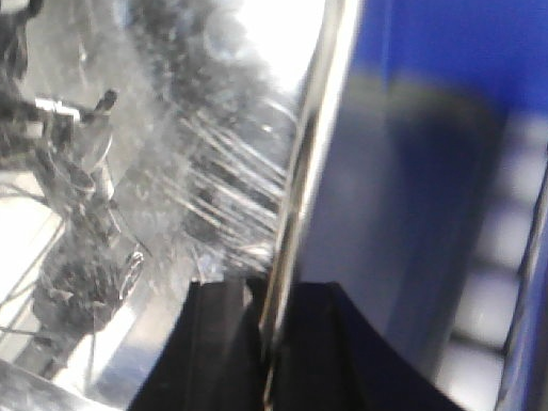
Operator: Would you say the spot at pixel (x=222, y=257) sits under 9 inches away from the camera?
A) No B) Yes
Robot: B)
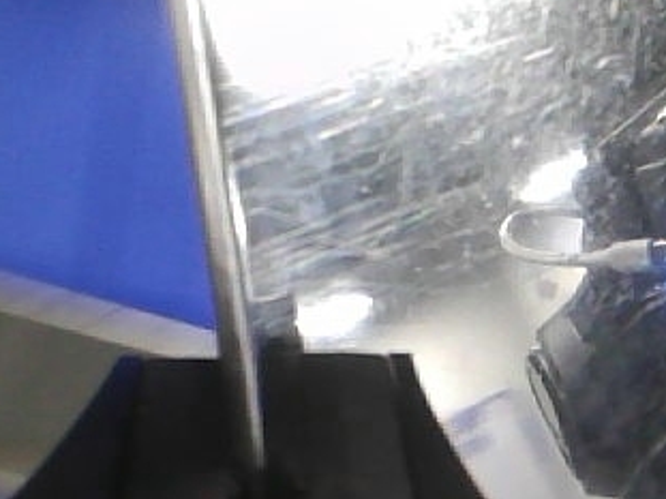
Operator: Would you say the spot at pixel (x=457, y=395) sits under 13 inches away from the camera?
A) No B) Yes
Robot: B)
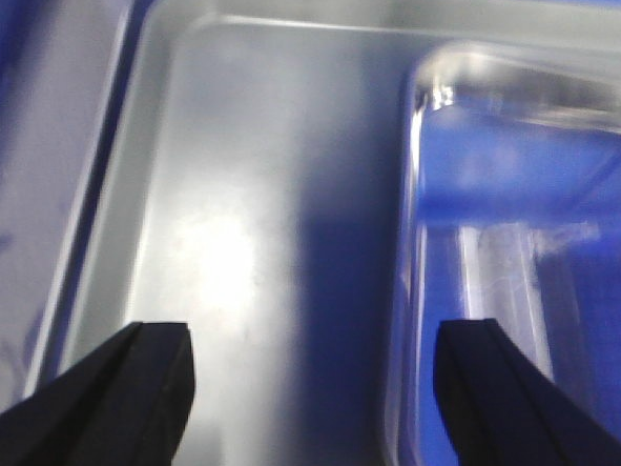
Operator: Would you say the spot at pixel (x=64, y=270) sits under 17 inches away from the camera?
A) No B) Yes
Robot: B)
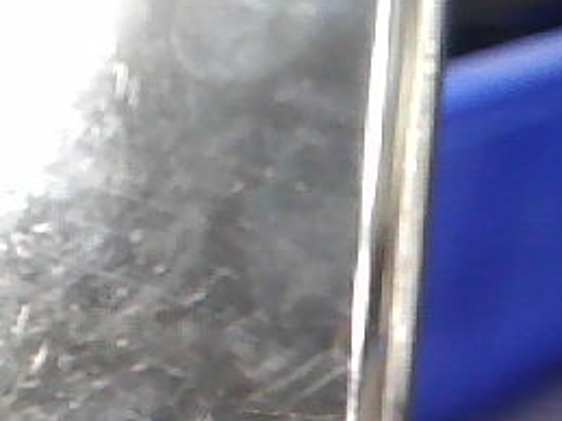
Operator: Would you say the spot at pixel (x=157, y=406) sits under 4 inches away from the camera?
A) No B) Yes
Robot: A)
